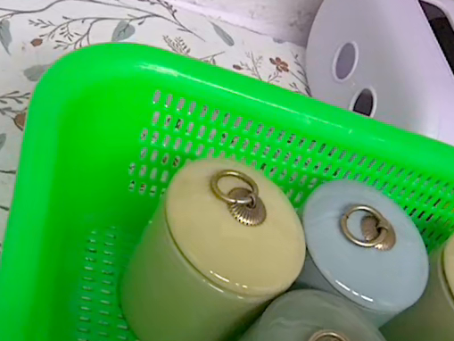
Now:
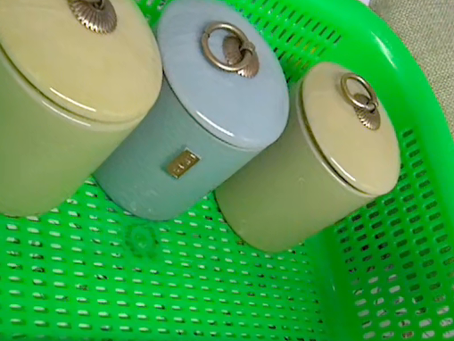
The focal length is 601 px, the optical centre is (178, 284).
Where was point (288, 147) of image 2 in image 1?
[430, 307]
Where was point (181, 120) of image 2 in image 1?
[323, 287]
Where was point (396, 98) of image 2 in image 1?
out of view
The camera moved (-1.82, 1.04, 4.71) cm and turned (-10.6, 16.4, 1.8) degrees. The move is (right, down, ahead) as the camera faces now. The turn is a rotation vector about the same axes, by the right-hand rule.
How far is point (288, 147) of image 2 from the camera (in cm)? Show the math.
In image 1: (430, 307)
Lens distortion: small, but non-square pixels can throw off triangulation
Depth ≈ 32.4 cm
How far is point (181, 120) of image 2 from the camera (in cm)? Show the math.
In image 1: (323, 287)
Lens distortion: small, but non-square pixels can throw off triangulation
Depth ≈ 27.3 cm
